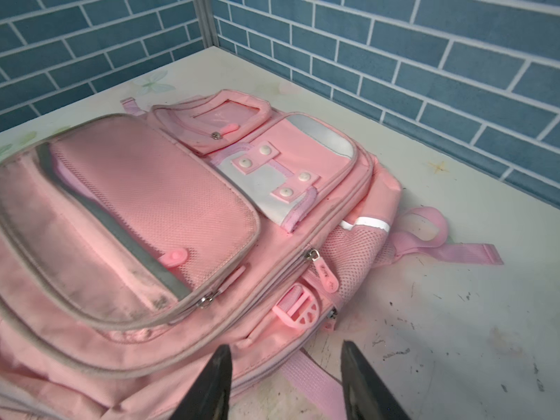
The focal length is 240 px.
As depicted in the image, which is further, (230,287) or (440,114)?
(440,114)

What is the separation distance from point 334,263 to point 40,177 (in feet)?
0.89

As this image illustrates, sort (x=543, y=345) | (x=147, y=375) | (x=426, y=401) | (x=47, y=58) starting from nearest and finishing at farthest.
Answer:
(x=147, y=375) < (x=426, y=401) < (x=543, y=345) < (x=47, y=58)

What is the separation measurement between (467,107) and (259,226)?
37.3 centimetres

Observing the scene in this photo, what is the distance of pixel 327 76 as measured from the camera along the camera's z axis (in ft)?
1.69

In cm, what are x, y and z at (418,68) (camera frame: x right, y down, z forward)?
(22.0, -20.9, 38.1)

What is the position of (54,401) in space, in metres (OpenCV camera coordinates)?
(-0.148, 0.117, 0.151)

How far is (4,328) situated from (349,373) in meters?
0.24

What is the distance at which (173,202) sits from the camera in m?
0.22

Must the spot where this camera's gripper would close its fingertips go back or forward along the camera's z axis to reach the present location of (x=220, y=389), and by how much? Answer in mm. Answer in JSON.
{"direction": "back", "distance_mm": 17}

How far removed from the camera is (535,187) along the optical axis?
35.1 cm

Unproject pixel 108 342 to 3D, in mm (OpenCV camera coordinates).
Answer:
(-116, 84, 157)

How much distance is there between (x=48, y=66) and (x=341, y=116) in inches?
24.80

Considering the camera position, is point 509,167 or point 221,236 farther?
point 509,167

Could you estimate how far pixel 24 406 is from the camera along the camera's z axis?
0.15 m

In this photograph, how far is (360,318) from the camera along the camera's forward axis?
0.796 feet

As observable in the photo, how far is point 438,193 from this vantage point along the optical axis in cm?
34.1

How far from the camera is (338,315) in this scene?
245mm

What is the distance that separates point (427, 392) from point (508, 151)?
34.6 cm

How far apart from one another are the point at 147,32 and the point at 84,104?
24.1 cm

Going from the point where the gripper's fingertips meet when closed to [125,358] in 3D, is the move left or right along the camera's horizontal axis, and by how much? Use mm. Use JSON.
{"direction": "left", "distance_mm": 102}

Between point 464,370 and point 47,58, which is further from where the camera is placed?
point 47,58

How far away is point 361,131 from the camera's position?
16.87 inches

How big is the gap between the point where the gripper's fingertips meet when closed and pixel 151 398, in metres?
0.12

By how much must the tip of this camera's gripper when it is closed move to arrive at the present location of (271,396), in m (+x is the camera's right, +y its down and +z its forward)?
(-0.008, 0.102, 0.113)

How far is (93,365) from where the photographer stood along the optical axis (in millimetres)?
149

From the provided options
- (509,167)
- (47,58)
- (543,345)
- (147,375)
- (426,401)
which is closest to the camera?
(147,375)
